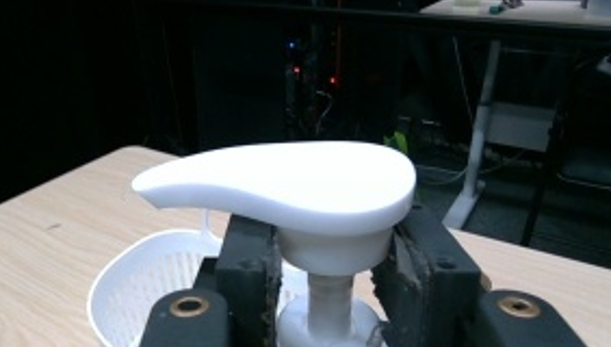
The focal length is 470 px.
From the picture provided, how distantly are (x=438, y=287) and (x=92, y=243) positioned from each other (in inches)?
20.12

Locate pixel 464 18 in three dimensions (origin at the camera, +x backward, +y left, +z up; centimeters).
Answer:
(-103.7, -33.8, 32.9)

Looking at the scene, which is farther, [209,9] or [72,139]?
[72,139]

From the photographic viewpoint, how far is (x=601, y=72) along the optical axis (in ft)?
3.534

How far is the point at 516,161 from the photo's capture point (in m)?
1.972

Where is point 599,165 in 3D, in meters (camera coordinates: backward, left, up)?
(-1.135, -0.691, 0.016)

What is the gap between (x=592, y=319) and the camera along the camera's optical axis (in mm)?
408

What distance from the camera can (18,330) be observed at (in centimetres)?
39.3

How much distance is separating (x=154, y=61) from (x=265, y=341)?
5.230ft

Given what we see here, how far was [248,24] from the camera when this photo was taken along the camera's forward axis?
160.9 cm

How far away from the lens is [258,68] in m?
1.677

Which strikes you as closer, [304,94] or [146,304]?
[146,304]

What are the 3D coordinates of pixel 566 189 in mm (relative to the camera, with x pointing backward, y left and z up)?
(-1147, -624, -40)

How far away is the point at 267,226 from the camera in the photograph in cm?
9.3

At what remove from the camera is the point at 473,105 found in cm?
195.5

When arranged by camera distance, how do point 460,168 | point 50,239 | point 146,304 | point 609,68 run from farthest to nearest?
point 460,168
point 609,68
point 50,239
point 146,304

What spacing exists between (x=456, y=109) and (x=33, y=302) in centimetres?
187.6

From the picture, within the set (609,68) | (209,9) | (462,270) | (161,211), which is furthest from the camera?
(209,9)

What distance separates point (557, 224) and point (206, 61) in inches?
52.82

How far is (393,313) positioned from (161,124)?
163.5cm

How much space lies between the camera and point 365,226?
8.9 cm

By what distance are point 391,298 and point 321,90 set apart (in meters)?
2.090

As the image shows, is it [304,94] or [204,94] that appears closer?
[204,94]
